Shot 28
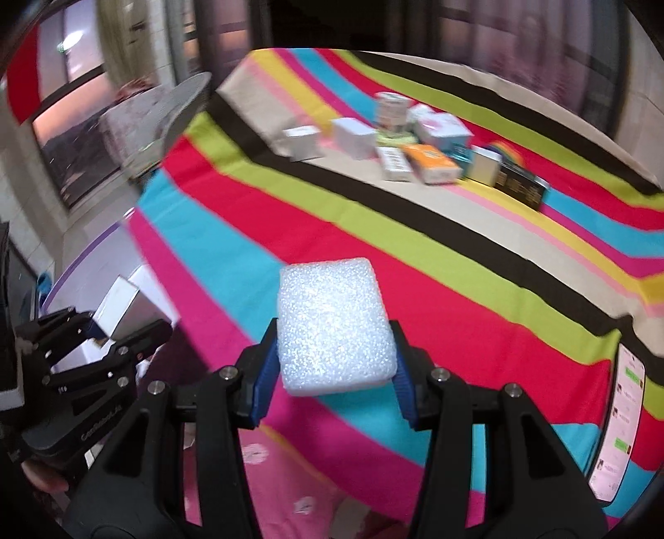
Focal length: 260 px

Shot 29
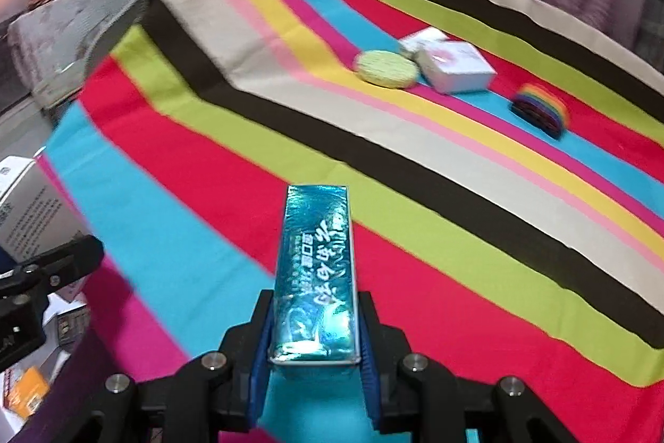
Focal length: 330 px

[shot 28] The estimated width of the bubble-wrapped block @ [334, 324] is 47 mm.
